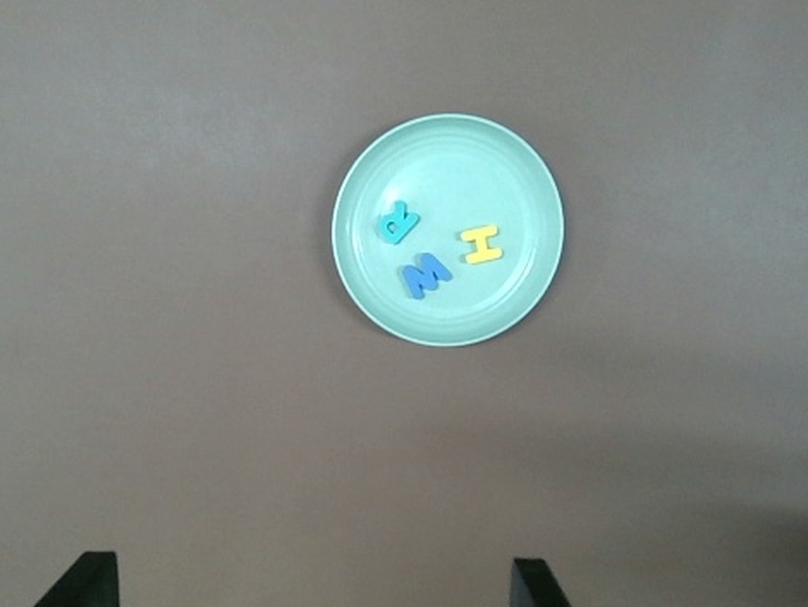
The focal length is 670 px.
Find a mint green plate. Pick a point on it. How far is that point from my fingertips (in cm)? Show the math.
Where the fingertips would meet: at (316, 591), depth ≈ 16.4 cm
Mint green plate: at (461, 172), depth ≈ 58.6 cm
Ahead = object depth − fingertip depth = 58.6 − 16.4 = 42.2 cm
Right of the fingertips ≈ 10.2 cm
Down from the fingertips ≈ -20.9 cm
Straight-line distance = √(ahead² + right² + down²) = √(42.2² + 10.2² + (-20.9)²) = 48.2 cm
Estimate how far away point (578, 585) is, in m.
0.659
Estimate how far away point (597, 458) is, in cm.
63.4
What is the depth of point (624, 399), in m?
0.622
